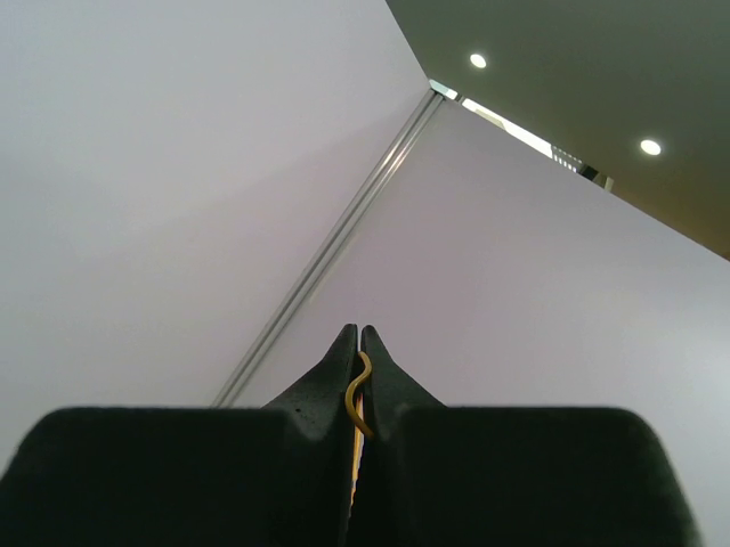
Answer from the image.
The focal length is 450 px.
What's the range from the camera to pixel (472, 266) (cm)? Answer in a sentence.
The estimated depth of pixel (472, 266) from the camera is 82.1 cm.
Is it the case that pixel (264, 352) is closer to the camera than pixel (208, 146)? Return a boolean.
False
Could you check if pixel (96, 112) is closer to the camera than 30 cm? Return a boolean.
False
How far are pixel (191, 352) and pixel (96, 112) from each other (cm)? Tell me briefly.
Between pixel (191, 352) and pixel (96, 112), the distance is 48.3 cm.
Say the depth of pixel (480, 332). In cm, please. Tell me briefly.
The distance between the lens and pixel (480, 332) is 80.4 cm.
Checking: how far is pixel (191, 352) from my camera right now (cm)? Tell me briefly.
Looking through the camera, pixel (191, 352) is about 80.7 cm away.
